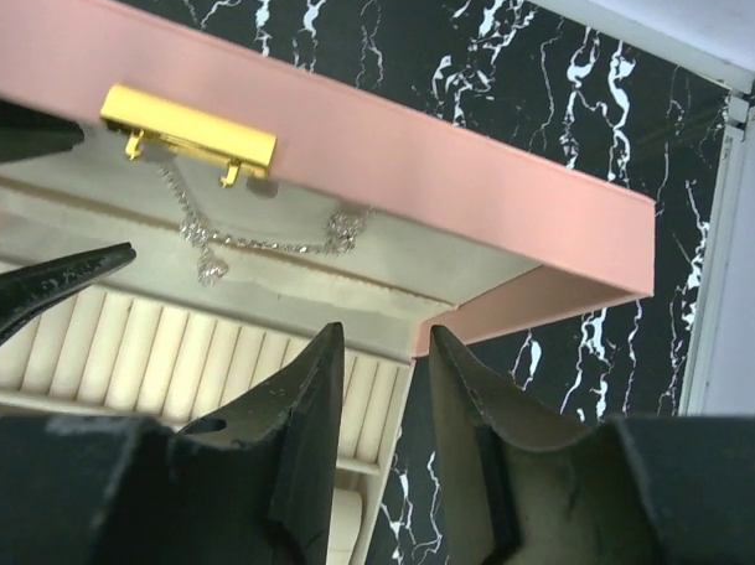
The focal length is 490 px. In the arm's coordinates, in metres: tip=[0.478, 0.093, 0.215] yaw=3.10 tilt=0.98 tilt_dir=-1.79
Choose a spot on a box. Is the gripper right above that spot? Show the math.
Box: pixel (487, 242)
Spot straight below the gripper: (318, 324)
Error right in the image ≈ 0.014 m
Error up in the image ≈ 0.023 m
Image right, in the arm's axes = (cos(yaw), sin(yaw)) = (cos(3.10), sin(3.10)) = (-0.999, 0.042)
Image up, in the arm's axes = (-sin(yaw), cos(yaw)) = (-0.042, -0.999)
Move = error right × image right + error up × image up = 0.014 × (-0.999, 0.042) + 0.023 × (-0.042, -0.999) = (-0.015, -0.022) m
Target = tip + move = (0.478, 0.093) + (-0.015, -0.022) = (0.463, 0.071) m
Length of the move = √((-0.015)² + (-0.022)²) = 0.027 m
Lined up (within 0.02 m)? 0.027 ≥ 0.02, so no
